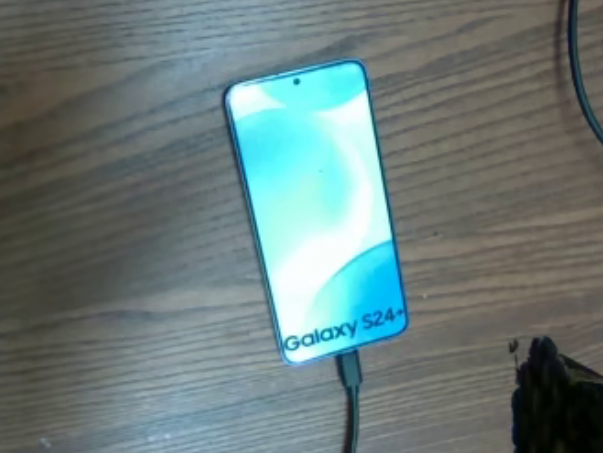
Straight-line distance, gripper fingertips to the phone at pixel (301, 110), in cm? Number only.
Answer: 22.2
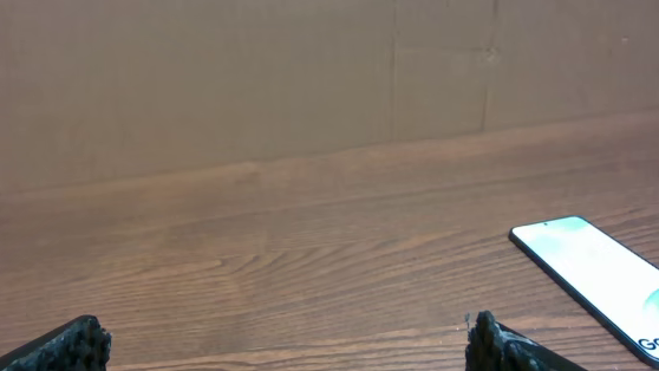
Straight-line distance, gripper fingertips to the phone, in cm? Number only.
Answer: 33.6
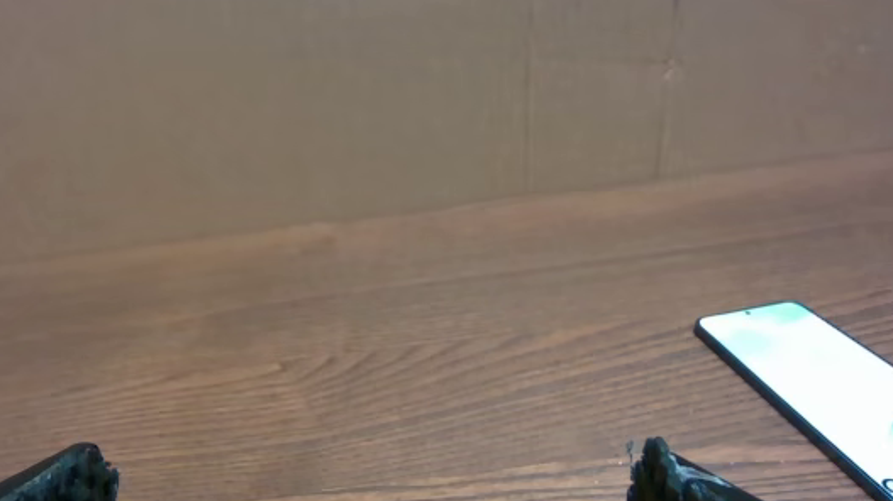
Straight-line distance, gripper fingertips to the phone, in cm? Number only.
Answer: 33.7
